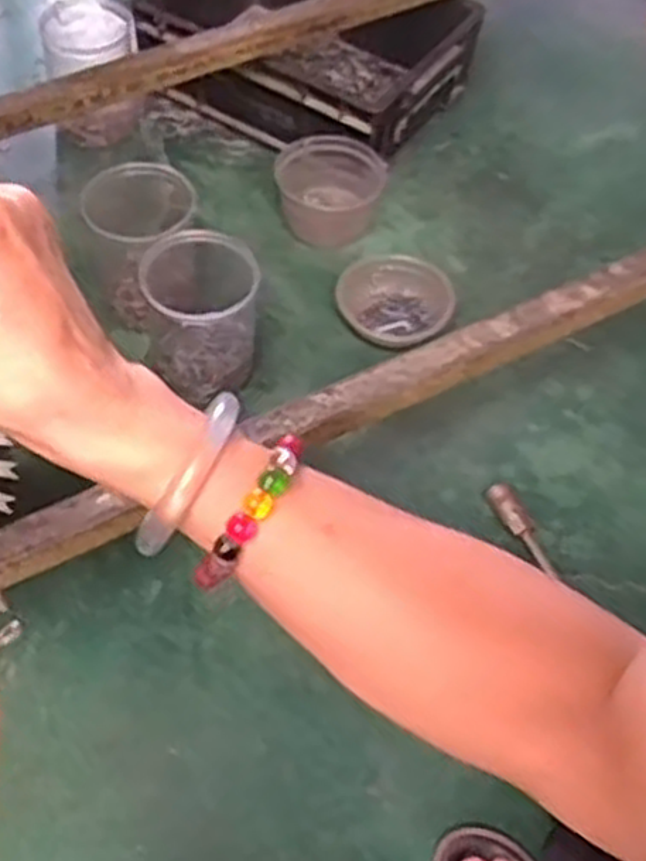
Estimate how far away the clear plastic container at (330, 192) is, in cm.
112.0
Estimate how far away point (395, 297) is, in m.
0.972
